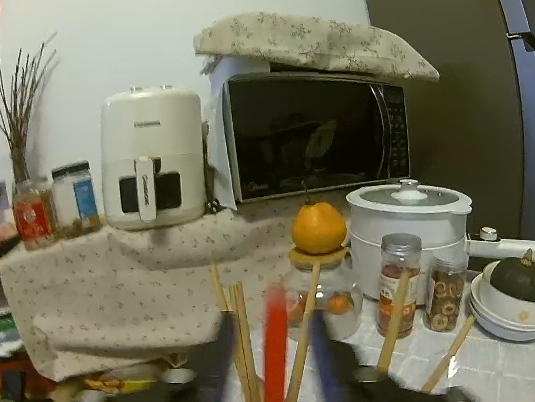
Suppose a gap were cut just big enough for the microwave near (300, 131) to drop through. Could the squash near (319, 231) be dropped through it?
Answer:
yes
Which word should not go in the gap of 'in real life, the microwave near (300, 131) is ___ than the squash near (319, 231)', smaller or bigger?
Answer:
smaller
